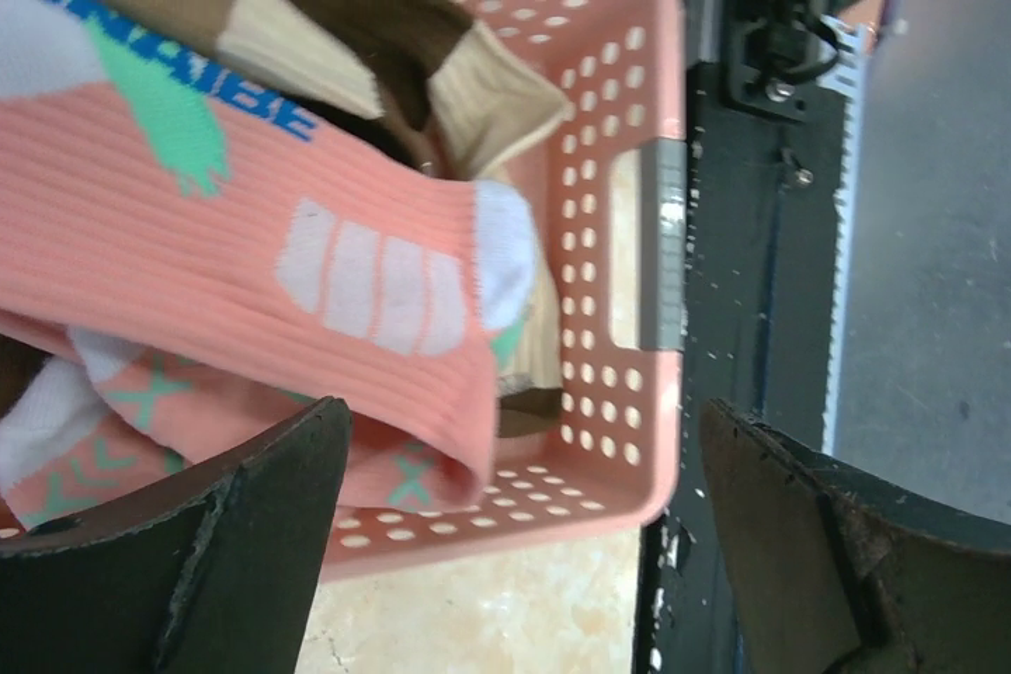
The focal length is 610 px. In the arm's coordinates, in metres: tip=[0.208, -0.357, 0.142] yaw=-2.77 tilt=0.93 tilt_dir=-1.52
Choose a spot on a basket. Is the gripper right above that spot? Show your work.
Basket: at (584, 478)
Going straight down, the gripper lands at: (475, 401)
Error right in the picture ≈ 0.069 m
Error up in the picture ≈ -0.042 m
Picture right, in the arm's axes = (cos(yaw), sin(yaw)) = (cos(-2.77), sin(-2.77)) = (-0.932, -0.363)
Picture up, in the arm's axes = (-sin(yaw), cos(yaw)) = (0.363, -0.932)
Move = error right × picture right + error up × picture up = 0.069 × (-0.932, -0.363) + (-0.042) × (0.363, -0.932) = (-0.080, 0.014) m
Goal = tip + move = (0.208, -0.357) + (-0.080, 0.014) = (0.128, -0.343) m
Length of the move = √((-0.080)² + 0.014²) = 0.081 m
Lined up (within 0.02 m)? 0.081 ≥ 0.02, so no
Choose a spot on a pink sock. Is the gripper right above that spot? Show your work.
Pink sock: at (150, 211)
Going straight down, the gripper lands at: (475, 401)
Error right in the picture ≈ -0.084 m
Error up in the picture ≈ 0.049 m
Picture right, in the arm's axes = (cos(yaw), sin(yaw)) = (cos(-2.77), sin(-2.77)) = (-0.932, -0.363)
Picture up, in the arm's axes = (-sin(yaw), cos(yaw)) = (0.363, -0.932)
Move = error right × picture right + error up × picture up = -0.084 × (-0.932, -0.363) + 0.049 × (0.363, -0.932) = (0.096, -0.015) m
Goal = tip + move = (0.208, -0.357) + (0.096, -0.015) = (0.304, -0.372) m
Length of the move = √(0.096² + (-0.015)²) = 0.097 m
Lined up (within 0.02 m)? 0.097 ≥ 0.02, so no
